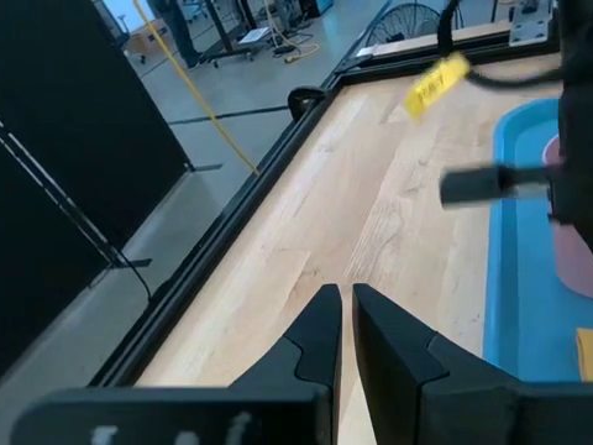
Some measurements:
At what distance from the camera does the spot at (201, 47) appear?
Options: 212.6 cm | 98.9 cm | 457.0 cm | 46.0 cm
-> 457.0 cm
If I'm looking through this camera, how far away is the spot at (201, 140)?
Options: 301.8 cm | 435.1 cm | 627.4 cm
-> 301.8 cm
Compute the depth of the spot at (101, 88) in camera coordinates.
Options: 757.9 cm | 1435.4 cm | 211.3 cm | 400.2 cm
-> 211.3 cm
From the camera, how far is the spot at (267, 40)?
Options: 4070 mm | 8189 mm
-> 4070 mm
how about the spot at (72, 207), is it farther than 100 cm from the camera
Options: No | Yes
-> Yes
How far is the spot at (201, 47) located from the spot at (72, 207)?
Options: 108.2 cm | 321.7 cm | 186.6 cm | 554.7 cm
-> 321.7 cm
